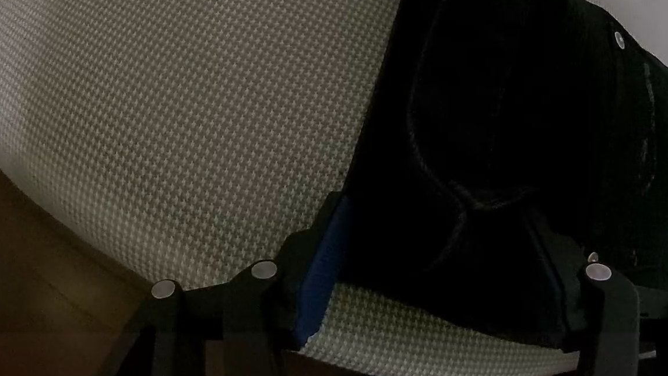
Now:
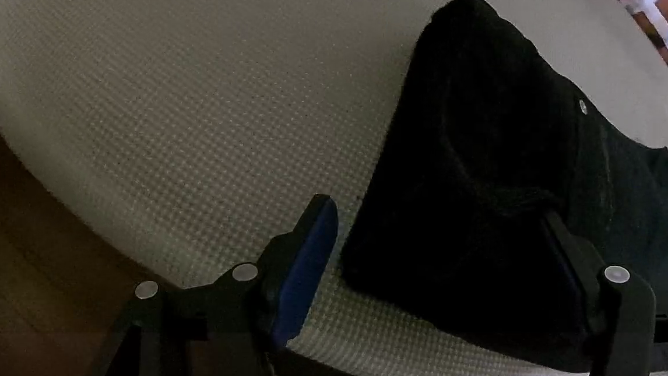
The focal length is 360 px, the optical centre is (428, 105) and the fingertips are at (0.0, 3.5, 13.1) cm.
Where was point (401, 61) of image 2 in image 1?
out of view
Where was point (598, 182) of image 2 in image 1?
[639, 131]
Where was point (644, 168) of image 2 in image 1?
out of view
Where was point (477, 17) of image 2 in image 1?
out of view
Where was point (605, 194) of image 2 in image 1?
[647, 144]
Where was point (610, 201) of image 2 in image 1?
[653, 152]
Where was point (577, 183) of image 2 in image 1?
[614, 136]
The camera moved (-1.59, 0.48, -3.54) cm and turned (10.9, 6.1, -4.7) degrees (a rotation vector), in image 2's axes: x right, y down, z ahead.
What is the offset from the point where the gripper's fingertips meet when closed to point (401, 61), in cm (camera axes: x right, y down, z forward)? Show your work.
Same point in image 1: out of view, so can't triangulate
Estimated depth ≈ 20.2 cm
Right of the camera = (x - centre x) · depth / focal length = (401 - 428) · 20.2 / 360 = -1.5 cm
Down from the camera = (y - centre y) · depth / focal length = (61 - 105) · 20.2 / 360 = -2.5 cm
From the fingertips = (right, down, depth) - fingertips = (-1.5, -2.5, 20.2) - (0.0, 3.5, 13.1) = (-1.5, -6.0, 7.1) cm
Is that point where the fingertips would close? no
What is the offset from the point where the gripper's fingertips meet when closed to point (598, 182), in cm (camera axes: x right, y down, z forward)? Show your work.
Same point in image 1: (639, 131)
Lens distortion: too large to triangulate
Estimated depth ≈ 20.1 cm
Right of the camera ≈ 10.5 cm
Down from the camera ≈ 4.8 cm
From the fingertips = (right, down, depth) - fingertips = (10.5, 4.8, 20.1) - (0.0, 3.5, 13.1) = (10.5, 1.3, 7.0) cm
Is that point where the fingertips would close? no
